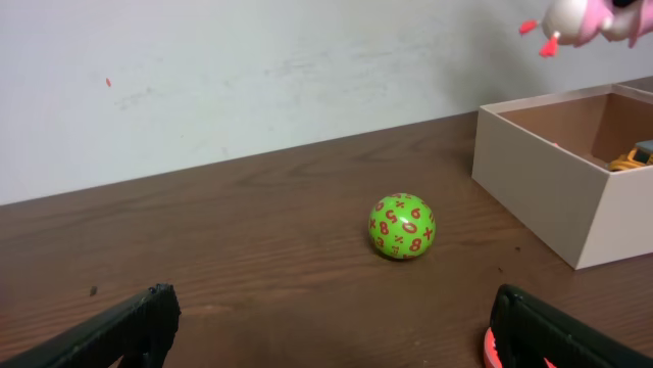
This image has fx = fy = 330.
Prompt: If the image is revealed gradually from the bottom up, which of the green ball near column 402, row 220 or the pink toy near column 576, row 19 appears last?
Response: The pink toy.

Prompt: If the green ball near column 402, row 220 started tipping sideways toward the pink toy near column 576, row 19, which side of the green ball near column 402, row 220, left or right as the camera sees it, would need a brace?
Response: Right.

Prompt: From the camera's angle, does the pink toy near column 576, row 19 head right if it's pushed away from the green ball near column 402, row 220?
Response: Yes.

